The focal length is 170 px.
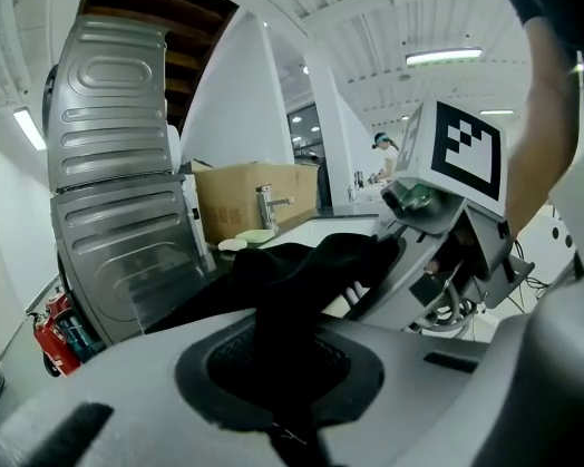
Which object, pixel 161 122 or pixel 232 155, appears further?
pixel 232 155

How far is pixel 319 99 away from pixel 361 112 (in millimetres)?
3391

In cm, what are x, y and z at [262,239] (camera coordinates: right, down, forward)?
(-9.2, 1.8, 52.1)

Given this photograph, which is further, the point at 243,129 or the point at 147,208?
the point at 243,129

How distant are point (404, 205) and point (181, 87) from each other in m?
2.19

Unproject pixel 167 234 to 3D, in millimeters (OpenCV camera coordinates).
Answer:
(-497, 9, 570)

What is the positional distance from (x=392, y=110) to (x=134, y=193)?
595.0cm

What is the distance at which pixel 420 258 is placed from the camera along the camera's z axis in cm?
9.1

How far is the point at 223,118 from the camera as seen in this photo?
1372 millimetres

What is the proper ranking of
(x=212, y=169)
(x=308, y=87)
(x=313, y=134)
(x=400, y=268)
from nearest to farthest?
(x=400, y=268) < (x=212, y=169) < (x=308, y=87) < (x=313, y=134)

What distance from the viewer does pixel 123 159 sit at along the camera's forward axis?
392 millimetres

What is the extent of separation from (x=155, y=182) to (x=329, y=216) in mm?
750

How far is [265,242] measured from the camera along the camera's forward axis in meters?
0.52

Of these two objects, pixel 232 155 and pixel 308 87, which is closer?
pixel 232 155

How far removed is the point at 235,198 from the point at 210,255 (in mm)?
342

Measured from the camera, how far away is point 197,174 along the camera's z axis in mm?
822

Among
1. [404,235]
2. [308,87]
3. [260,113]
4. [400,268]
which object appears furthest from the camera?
[308,87]

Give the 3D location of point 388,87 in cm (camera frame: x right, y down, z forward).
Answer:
(218.0, -309.9, 268.6)

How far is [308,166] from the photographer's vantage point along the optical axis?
90.8 centimetres

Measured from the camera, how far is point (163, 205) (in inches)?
21.51

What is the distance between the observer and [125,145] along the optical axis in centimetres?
38.8

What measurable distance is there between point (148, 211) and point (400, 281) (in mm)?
736

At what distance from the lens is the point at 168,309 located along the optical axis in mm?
220
